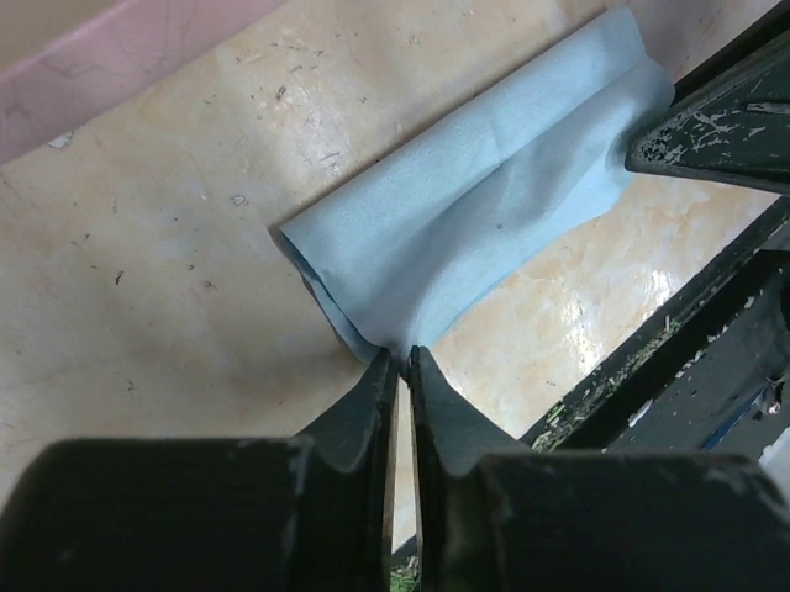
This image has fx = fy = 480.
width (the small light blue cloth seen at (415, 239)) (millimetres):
55
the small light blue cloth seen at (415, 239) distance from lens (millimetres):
143
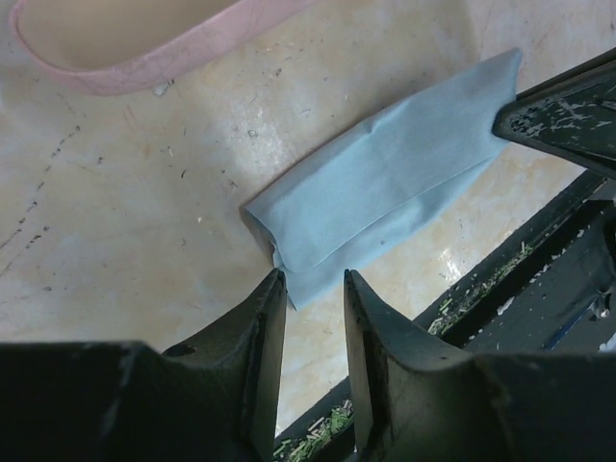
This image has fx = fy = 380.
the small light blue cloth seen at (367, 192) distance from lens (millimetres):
175
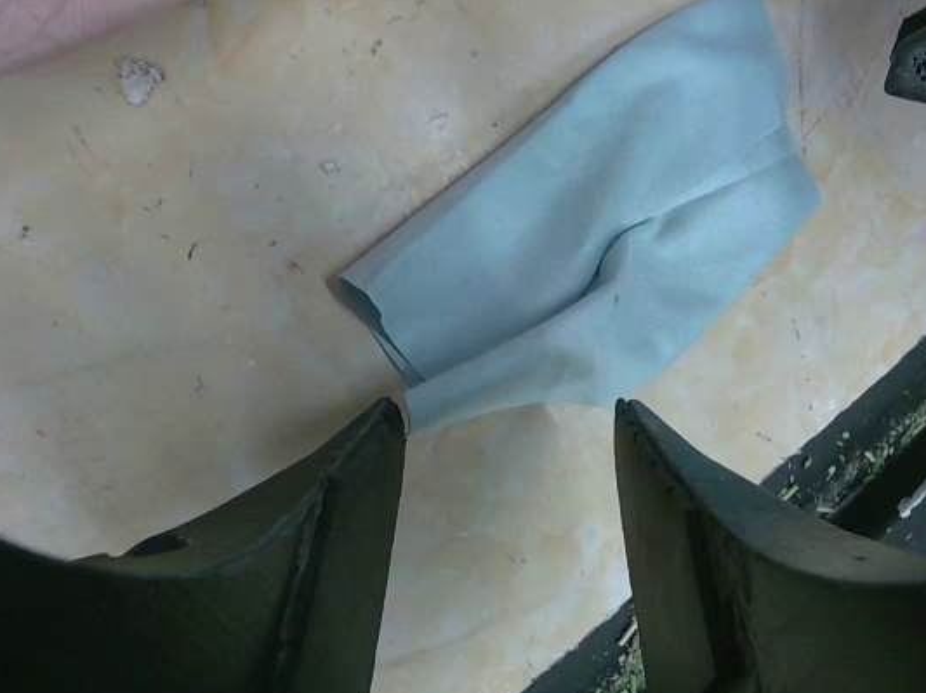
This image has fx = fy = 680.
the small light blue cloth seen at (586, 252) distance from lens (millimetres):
165
